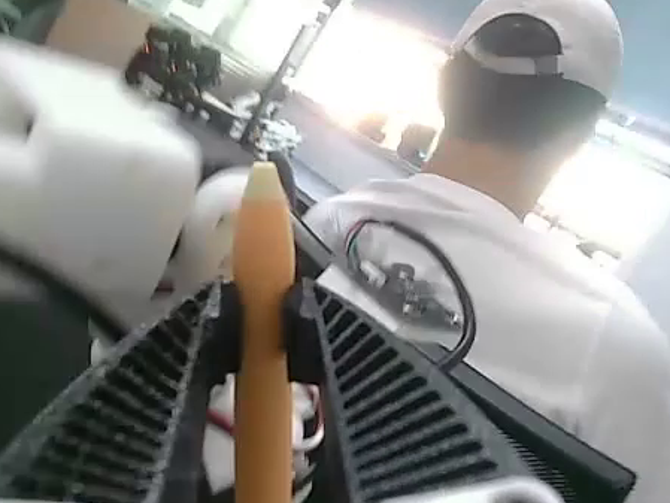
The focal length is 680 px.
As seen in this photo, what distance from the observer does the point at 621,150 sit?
6.667 ft

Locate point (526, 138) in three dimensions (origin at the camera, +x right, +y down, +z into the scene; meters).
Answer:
(0.187, -0.111, 0.663)

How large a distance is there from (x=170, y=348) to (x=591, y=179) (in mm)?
2130

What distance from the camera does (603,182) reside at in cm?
204.9

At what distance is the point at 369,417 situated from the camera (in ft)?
0.322

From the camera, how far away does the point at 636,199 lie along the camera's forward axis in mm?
1988

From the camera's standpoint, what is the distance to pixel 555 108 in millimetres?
643

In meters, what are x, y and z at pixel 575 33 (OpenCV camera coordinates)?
(0.221, -0.201, 0.620)

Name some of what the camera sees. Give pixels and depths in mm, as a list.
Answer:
- white cap (576, 26): 620 mm
- stick (263, 345): 132 mm

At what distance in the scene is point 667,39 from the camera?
2001 millimetres

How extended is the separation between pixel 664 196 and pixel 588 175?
0.730 ft

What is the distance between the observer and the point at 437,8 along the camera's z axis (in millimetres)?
2536

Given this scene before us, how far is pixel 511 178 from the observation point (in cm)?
68.2
